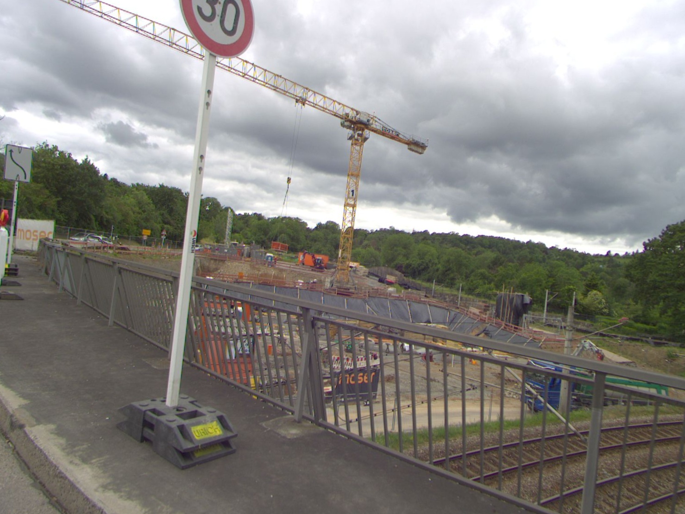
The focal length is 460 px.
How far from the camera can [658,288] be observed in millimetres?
77062

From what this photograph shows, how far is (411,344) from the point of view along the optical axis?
46819mm

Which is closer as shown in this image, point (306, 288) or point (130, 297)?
point (130, 297)

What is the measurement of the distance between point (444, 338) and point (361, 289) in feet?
78.3

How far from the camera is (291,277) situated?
244ft

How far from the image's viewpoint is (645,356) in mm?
59459

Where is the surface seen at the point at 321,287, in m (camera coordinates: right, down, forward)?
(-3.28, 4.49, 70.90)

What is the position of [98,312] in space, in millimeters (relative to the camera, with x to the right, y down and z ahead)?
(-4137, 898, 7763)

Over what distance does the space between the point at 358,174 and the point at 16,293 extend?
6888 cm

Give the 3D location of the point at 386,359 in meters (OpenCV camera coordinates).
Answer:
(3.92, 8.90, 41.15)

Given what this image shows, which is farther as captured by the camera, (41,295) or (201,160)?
(41,295)

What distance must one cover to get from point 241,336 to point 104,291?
18.2 m

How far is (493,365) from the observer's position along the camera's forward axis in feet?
150

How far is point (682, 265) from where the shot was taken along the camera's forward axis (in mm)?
67333

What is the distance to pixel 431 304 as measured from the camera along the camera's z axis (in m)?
77.6

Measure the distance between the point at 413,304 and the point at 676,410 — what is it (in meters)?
48.6

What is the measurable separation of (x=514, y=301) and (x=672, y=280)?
2678cm

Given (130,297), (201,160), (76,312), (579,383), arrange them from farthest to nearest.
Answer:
(579,383) > (76,312) > (130,297) > (201,160)

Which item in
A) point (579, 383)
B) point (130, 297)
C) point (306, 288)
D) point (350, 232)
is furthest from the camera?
point (350, 232)

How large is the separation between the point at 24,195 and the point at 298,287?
36.5 meters

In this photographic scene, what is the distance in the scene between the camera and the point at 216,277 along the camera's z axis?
15.0 ft

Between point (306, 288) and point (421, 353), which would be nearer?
point (421, 353)

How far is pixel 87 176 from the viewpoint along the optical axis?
6255cm
